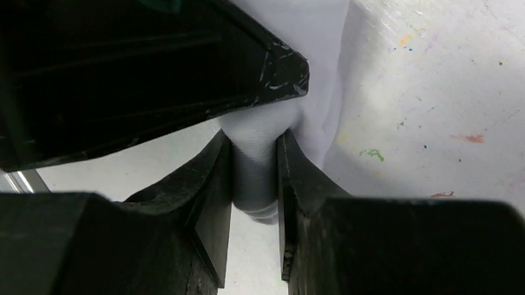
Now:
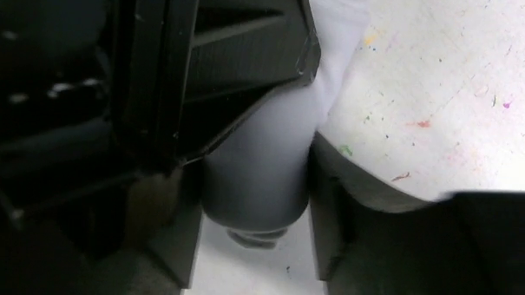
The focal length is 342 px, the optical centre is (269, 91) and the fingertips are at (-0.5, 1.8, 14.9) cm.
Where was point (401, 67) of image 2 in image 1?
[445, 70]
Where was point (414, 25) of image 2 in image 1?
[463, 22]
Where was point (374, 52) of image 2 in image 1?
[410, 53]
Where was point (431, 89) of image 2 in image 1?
[487, 98]
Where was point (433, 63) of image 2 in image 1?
[490, 67]
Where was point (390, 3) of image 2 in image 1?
out of view
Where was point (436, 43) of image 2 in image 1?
[494, 43]
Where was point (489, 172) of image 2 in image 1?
out of view
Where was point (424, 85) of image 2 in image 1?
[477, 93]
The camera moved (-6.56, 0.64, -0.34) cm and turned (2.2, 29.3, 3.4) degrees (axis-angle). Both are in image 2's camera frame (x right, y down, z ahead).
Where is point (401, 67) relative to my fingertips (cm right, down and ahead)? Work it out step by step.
In image 1: (445, 70)
Lens distortion: small
Corrected for the turn = (445, 70) rotated by (-2.2, -29.3, -3.4) degrees = (256, 81)
Parallax in x = 256 - 401 = -145 px
Pixels from centre = 256 - 269 = -13 px
Depth = (focal length * move right - pixels from centre * move ahead) / parallax = (342 * (-6.56) - (-13) * (-0.34)) / (-145) = (-2243.52 - 4.42) / (-145) = -2247.94 / (-145) = 15.5 cm
Right of the camera = (x - centre x) * depth / focal length = (401 - 269) * 15.5 / 342 = 6.0 cm
Down from the camera = (y - centre y) * depth / focal length = (67 - 91) * 15.5 / 342 = -1.1 cm
Offset = (right, down, depth) - fingertips = (6.0, -1.1, 15.5) - (-0.5, 1.8, 14.9) = (6.5, -2.9, 0.6) cm
Between the fingers? no
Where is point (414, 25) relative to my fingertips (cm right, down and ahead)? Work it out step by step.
In image 1: (463, 22)
Lens distortion: small
Corrected for the turn = (463, 22) rotated by (-2.2, -29.3, -3.4) degrees = (267, 39)
Parallax in x = 267 - 414 = -147 px
Pixels from centre = 267 - 269 = -2 px
Depth = (focal length * move right - pixels from centre * move ahead) / parallax = (342 * (-6.56) - (-2) * (-0.34)) / (-147) = (-2243.52 - 0.68) / (-147) = -2244.2 / (-147) = 15.3 cm
Right of the camera = (x - centre x) * depth / focal length = (414 - 269) * 15.3 / 342 = 6.5 cm
Down from the camera = (y - centre y) * depth / focal length = (25 - 91) * 15.3 / 342 = -3.0 cm
Offset = (right, down, depth) - fingertips = (6.5, -3.0, 15.3) - (-0.5, 1.8, 14.9) = (7.0, -4.8, 0.4) cm
Between the fingers? no
